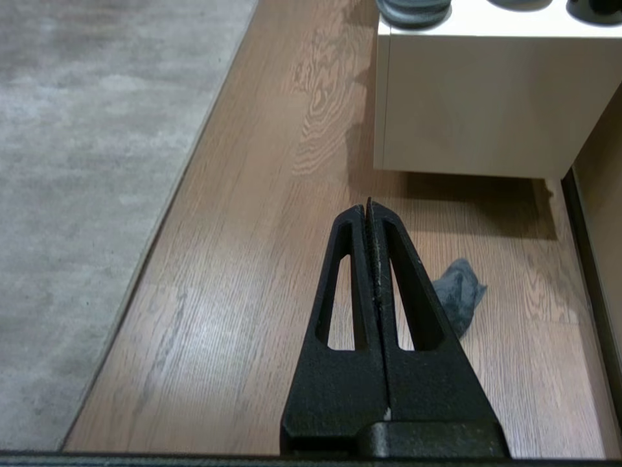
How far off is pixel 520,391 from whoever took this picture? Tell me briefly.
Roughly 690 millimetres.

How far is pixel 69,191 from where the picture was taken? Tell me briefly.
1044 millimetres or so.

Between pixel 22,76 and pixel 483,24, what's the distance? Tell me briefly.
About 1388 millimetres, straight-line.

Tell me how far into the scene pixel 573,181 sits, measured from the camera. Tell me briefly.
Pixel 573,181 sits about 881 millimetres away.

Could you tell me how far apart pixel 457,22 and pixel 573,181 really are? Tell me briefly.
Best guess: 482 millimetres.

